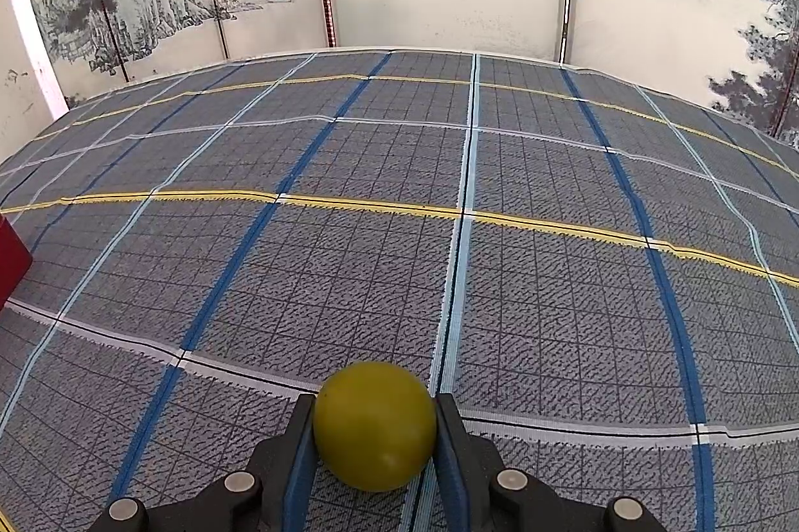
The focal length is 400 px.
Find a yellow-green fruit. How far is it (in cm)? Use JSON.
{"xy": [373, 409], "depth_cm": 9.7}
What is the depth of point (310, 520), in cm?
10.7
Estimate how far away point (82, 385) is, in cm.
14.2
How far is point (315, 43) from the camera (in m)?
0.762
